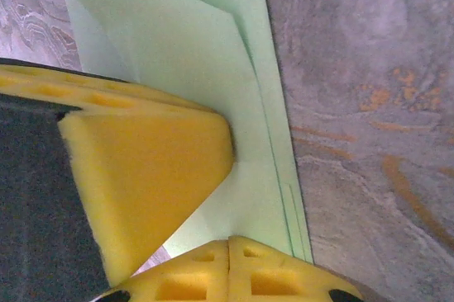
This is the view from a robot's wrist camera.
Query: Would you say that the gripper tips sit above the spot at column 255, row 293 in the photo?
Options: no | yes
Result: yes
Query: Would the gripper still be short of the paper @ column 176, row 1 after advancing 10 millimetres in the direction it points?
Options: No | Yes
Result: Yes
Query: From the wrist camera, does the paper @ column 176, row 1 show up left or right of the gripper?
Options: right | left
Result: left
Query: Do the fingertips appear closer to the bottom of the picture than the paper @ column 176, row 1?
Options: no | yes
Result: yes
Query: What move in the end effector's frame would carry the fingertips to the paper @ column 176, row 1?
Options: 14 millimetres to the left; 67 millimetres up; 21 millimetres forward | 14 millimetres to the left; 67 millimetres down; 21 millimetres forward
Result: 14 millimetres to the left; 67 millimetres up; 21 millimetres forward
